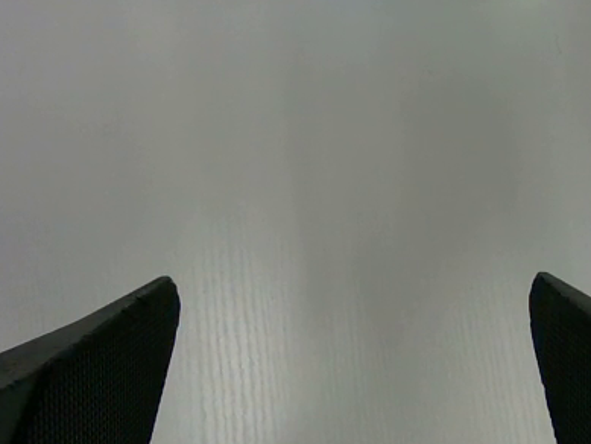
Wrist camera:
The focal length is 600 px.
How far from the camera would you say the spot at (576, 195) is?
0.357 m
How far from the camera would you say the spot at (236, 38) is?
0.377 m
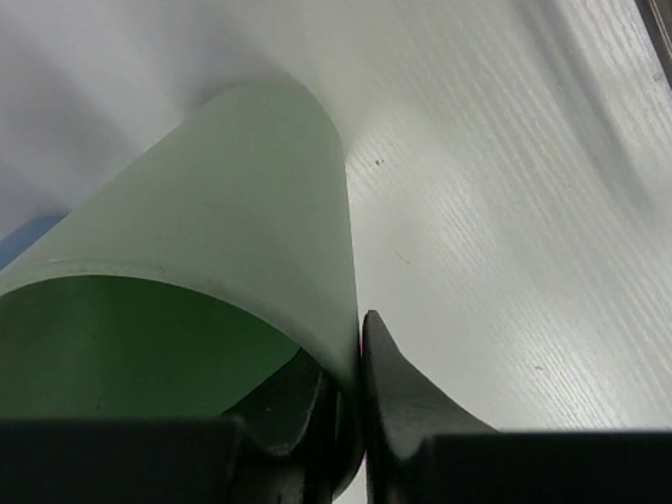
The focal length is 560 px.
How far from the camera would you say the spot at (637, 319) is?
0.253 m
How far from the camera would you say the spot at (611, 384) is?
0.277 m
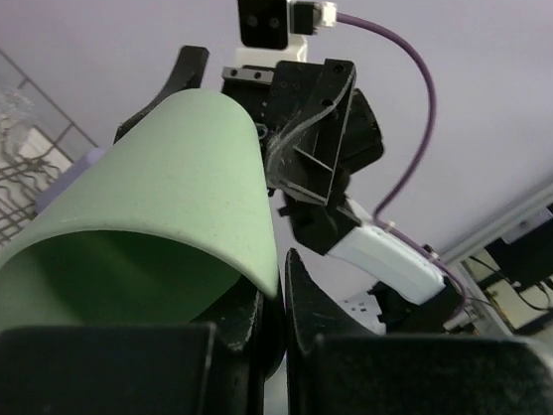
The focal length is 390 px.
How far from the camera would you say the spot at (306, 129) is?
0.237 m
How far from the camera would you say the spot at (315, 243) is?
0.408 m
